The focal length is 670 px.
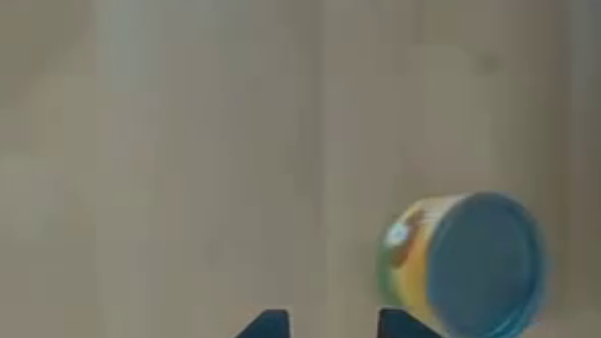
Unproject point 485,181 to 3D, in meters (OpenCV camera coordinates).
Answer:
(0.087, 0.006, 0.321)

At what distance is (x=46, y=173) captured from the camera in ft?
0.749

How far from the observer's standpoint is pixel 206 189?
0.255m

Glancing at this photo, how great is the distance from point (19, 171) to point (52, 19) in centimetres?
5.5

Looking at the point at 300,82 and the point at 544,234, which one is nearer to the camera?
the point at 300,82

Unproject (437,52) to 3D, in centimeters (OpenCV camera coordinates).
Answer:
(6.2, -5.3, 31.3)

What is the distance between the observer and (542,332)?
13.09 inches

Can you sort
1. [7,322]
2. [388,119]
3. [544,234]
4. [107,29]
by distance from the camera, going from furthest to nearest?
[544,234] → [388,119] → [107,29] → [7,322]

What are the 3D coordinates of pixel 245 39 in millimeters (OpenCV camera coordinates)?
(-23, -51, 268)

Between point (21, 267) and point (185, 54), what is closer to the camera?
point (21, 267)

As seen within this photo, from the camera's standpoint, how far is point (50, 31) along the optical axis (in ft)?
0.765

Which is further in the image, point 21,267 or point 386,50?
point 386,50

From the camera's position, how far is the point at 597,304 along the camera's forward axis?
0.352m

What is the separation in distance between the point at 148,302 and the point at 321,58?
123mm

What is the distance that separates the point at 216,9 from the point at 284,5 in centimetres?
3.0

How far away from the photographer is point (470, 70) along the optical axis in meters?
0.321

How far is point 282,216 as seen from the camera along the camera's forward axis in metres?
0.270

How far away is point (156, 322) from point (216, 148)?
70 mm

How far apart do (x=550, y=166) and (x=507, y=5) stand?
83mm

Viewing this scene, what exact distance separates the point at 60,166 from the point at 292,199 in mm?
92

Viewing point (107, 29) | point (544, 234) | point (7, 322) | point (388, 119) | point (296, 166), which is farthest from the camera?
point (544, 234)

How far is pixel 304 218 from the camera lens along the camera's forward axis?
274 millimetres

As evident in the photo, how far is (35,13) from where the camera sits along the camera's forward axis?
231mm
